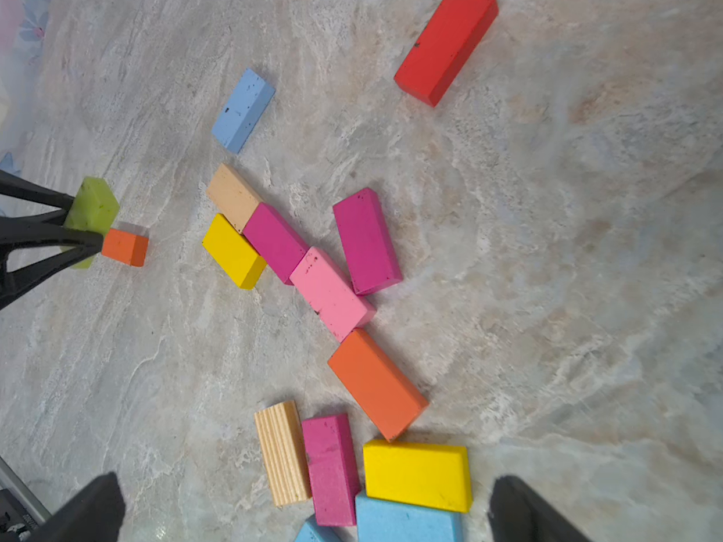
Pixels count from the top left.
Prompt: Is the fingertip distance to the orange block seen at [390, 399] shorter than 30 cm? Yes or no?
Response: Yes

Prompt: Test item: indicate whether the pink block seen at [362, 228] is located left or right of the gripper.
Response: Right

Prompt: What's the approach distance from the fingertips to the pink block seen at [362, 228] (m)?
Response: 0.180 m

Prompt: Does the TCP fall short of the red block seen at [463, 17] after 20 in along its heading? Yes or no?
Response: No

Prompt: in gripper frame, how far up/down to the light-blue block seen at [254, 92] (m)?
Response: 0.070 m up

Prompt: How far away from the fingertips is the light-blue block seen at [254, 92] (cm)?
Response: 30.5 cm

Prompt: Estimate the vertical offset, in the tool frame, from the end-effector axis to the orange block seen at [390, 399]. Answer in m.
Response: 0.078 m down

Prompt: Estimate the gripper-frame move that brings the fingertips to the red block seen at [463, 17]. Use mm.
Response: 88 mm right, 113 mm up, 213 mm forward

